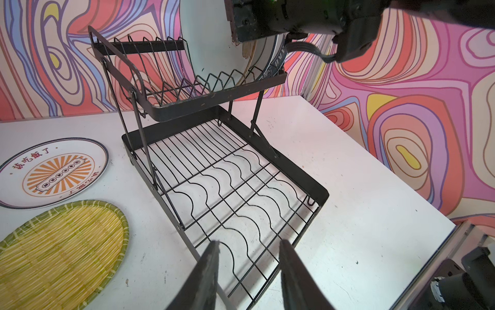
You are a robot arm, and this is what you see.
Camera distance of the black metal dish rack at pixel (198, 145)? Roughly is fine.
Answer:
49cm
